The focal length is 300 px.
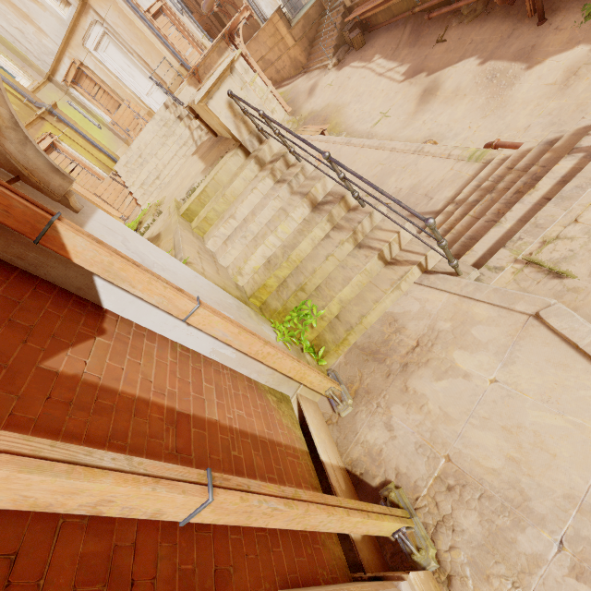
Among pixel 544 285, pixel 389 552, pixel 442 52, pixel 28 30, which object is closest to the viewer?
pixel 389 552

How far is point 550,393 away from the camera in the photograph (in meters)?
2.45

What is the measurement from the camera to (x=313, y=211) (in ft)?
15.7

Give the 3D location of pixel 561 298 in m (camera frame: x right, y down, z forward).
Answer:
(2.60, 0.03, 2.89)

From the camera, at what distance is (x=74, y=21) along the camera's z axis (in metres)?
13.5

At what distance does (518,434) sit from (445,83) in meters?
12.5

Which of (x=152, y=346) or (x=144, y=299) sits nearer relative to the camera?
(x=144, y=299)

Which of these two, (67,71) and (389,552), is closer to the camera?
(389,552)

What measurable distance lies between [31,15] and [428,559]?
2292cm

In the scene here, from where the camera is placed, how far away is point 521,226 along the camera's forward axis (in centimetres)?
369

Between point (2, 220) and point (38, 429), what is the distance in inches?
48.7

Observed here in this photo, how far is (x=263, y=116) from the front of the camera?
452cm

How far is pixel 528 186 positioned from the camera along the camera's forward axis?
4227 mm

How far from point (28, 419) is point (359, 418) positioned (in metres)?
2.96

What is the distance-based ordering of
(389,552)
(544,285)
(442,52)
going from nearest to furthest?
1. (389,552)
2. (544,285)
3. (442,52)

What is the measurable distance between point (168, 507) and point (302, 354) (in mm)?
2810

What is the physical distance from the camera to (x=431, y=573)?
234cm

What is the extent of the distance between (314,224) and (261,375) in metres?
2.43

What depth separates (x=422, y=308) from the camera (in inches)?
143

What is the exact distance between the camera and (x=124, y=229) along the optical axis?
8.89ft

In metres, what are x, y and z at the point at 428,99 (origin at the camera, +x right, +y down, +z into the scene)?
(4.92, -7.24, 10.90)

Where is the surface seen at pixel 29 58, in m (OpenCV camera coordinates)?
(-13.37, -11.89, 14.83)

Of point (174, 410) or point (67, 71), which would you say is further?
point (67, 71)
